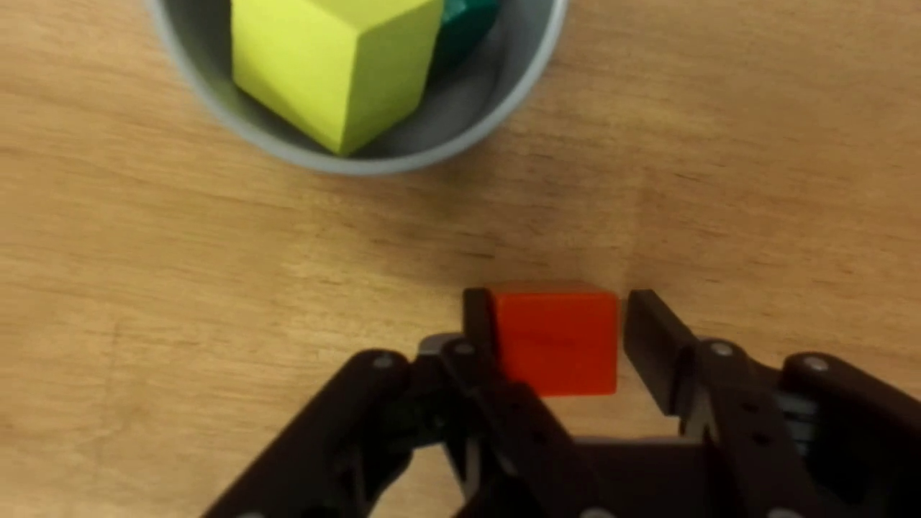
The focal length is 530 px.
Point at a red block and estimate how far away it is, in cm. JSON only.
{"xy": [557, 341], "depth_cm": 14.0}
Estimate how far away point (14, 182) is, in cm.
16.1
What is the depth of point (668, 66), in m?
0.169
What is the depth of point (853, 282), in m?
0.179
